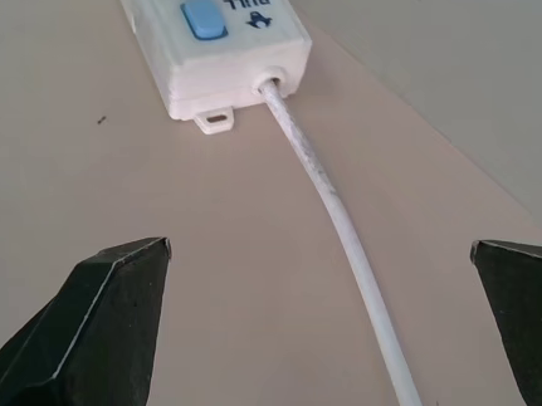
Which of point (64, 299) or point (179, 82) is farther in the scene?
point (179, 82)

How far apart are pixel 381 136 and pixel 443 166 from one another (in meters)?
0.03

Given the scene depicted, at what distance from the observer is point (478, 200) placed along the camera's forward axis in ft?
0.76

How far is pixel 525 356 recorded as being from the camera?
0.272ft

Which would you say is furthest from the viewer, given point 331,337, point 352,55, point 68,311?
point 352,55

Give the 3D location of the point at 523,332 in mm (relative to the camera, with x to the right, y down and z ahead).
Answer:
(43, 22, 83)

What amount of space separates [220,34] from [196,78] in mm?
19

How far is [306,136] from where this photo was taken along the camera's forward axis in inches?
8.22

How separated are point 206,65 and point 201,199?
2.12 inches

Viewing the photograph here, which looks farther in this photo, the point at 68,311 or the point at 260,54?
the point at 260,54

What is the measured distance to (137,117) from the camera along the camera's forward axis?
0.22 meters

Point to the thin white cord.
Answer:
(341, 233)

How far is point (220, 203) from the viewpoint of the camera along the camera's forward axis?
0.681 ft

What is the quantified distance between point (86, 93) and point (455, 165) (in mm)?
175

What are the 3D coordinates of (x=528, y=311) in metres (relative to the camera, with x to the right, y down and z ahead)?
(0.043, 0.018, 0.082)

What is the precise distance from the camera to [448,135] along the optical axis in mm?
249

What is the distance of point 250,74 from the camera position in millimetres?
202

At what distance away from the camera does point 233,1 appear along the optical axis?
0.20m
